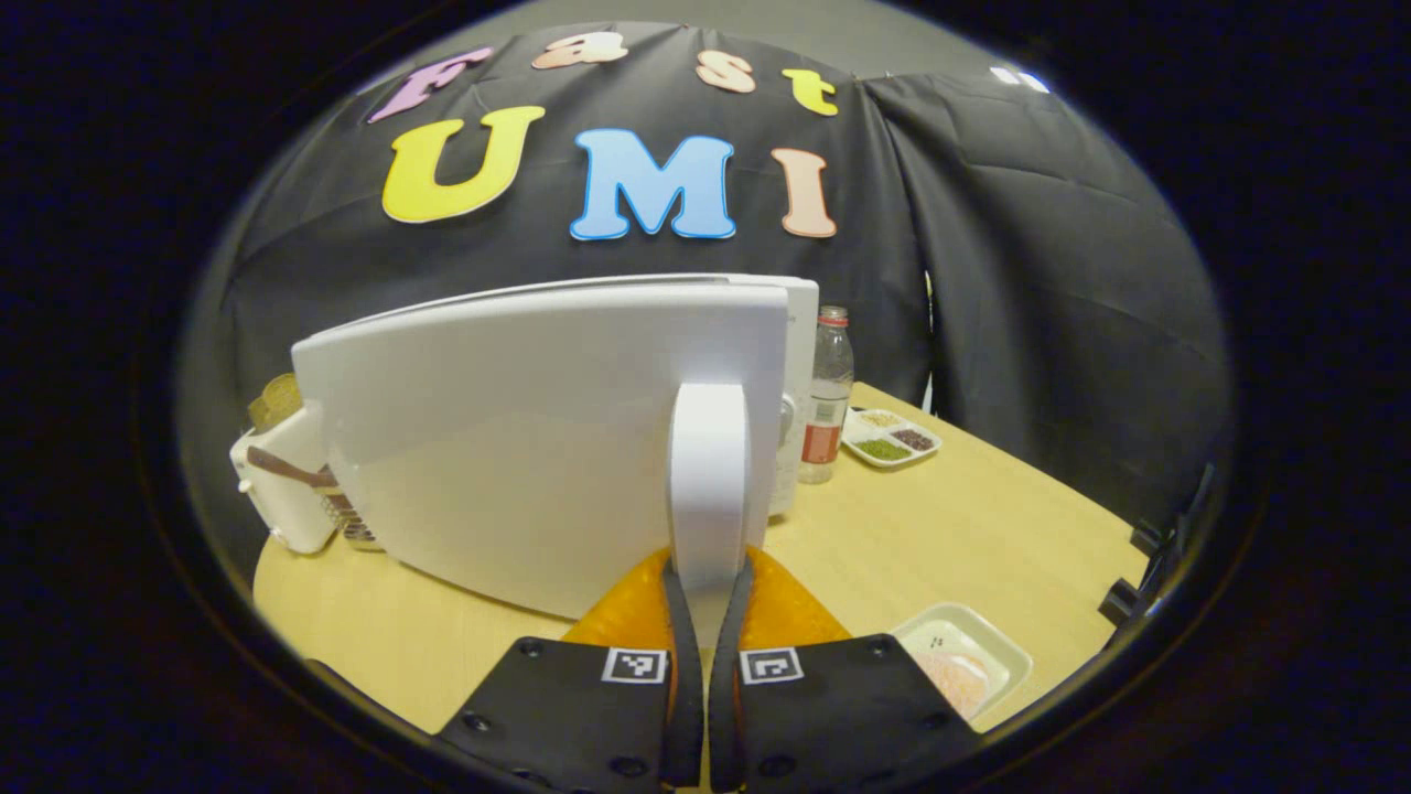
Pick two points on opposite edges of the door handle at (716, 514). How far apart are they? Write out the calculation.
Actual span: about 2.0 cm
Edge pixels: (670, 514), (744, 514)
Apparent span = 744 - 670 = 74 px
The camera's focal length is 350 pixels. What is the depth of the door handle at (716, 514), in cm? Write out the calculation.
Distance from the camera = focal length * actual span / apparent span = 350 * 2.0 / 74 = 9.5 cm
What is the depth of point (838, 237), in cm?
82.8
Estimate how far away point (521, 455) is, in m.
0.116
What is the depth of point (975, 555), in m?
0.258
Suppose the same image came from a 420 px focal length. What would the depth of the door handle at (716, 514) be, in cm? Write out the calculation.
Distance from the camera = focal length * actual span / apparent span = 420 * 2.0 / 74 = 11.4 cm
